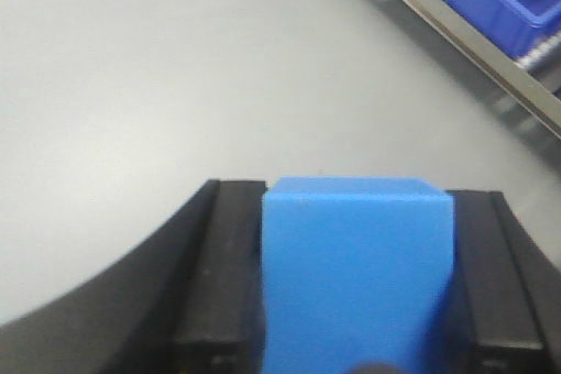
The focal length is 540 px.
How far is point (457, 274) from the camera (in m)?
0.103
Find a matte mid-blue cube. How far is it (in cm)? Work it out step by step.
Location: (358, 297)
Edge pixels: (356, 366), (360, 177)
Size in the image = sqrt((360 - 356)^2 + (366 - 177)^2) = 189 px
Real size ≈ 3.8 cm
Distance = focal length * real size / size in the image = 540 * 3.8 / 189 = 10.9 cm
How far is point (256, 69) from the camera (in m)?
1.416
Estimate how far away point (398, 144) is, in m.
1.369
